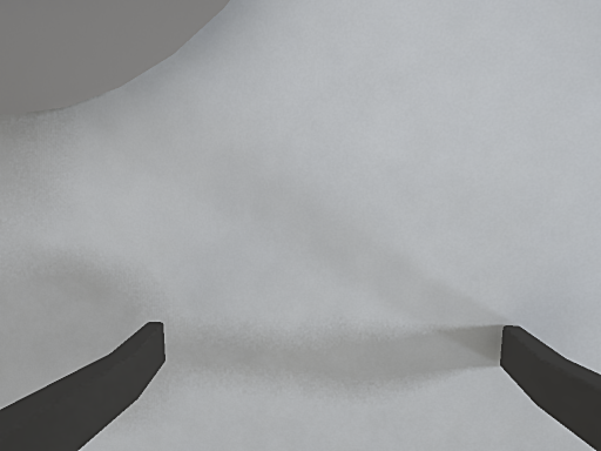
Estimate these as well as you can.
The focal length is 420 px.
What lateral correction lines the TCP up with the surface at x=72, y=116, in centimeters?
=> left 8.7 cm
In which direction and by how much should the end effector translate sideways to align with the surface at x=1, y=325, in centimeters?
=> left 12.9 cm
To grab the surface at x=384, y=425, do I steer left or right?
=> right
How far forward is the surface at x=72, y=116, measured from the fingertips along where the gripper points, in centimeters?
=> 1.8 cm
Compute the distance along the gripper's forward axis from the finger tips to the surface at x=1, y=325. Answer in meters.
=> 0.029 m
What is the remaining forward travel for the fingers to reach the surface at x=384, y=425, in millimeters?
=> 8 mm
